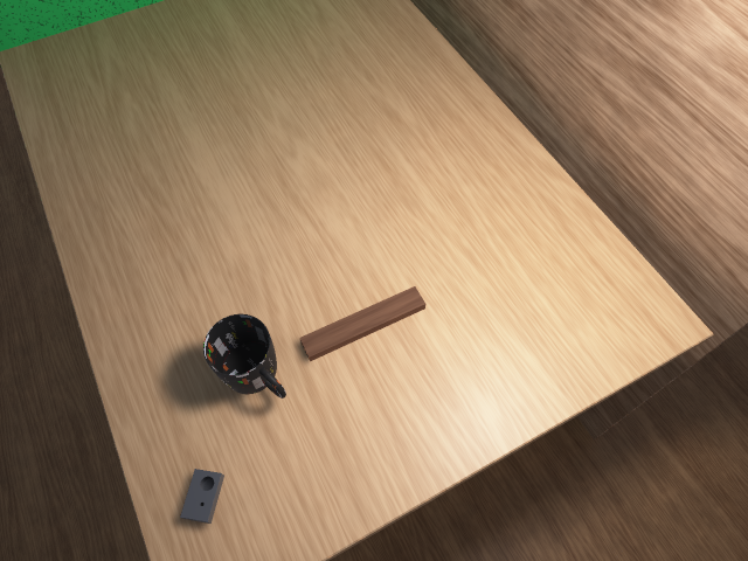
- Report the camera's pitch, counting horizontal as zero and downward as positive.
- 60°
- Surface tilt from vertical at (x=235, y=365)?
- 90°
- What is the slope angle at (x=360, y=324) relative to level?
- 0°
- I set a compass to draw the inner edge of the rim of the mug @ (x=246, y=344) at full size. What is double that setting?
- 8.6 cm
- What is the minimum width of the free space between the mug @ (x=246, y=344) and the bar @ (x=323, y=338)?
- 4.1 cm
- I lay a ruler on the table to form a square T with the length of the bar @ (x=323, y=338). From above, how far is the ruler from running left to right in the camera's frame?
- 64°
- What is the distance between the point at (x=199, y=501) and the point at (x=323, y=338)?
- 27.1 cm
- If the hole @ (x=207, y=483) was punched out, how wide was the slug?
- 1.8 cm
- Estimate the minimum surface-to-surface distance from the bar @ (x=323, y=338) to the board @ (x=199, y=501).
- 19.3 cm
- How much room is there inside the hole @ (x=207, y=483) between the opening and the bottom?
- 1.4 cm
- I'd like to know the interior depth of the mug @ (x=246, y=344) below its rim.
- 8.5 cm
